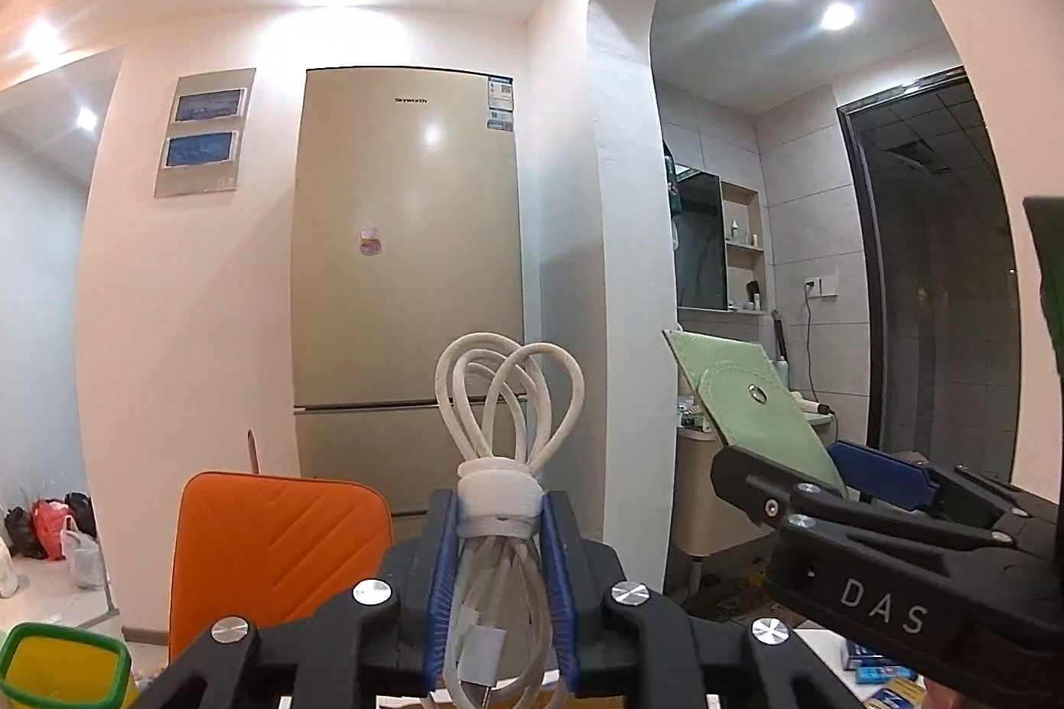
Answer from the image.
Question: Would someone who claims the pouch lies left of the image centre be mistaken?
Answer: yes

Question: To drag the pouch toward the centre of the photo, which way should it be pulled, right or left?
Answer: left

